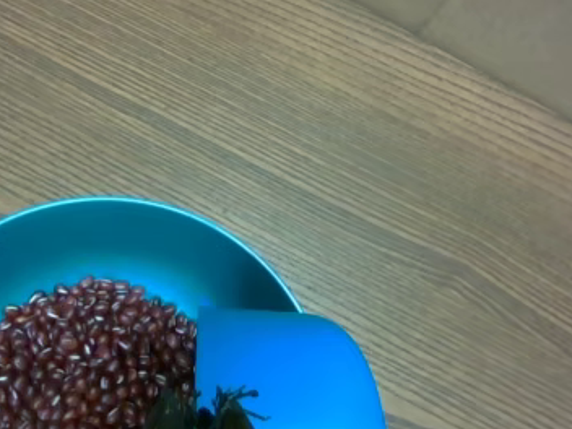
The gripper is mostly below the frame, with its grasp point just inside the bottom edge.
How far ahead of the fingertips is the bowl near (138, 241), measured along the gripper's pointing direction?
0.136 m or so.
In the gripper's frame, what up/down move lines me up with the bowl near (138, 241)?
It's 0.029 m down in the gripper's frame.
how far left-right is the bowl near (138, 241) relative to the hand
About 0.033 m to the left.
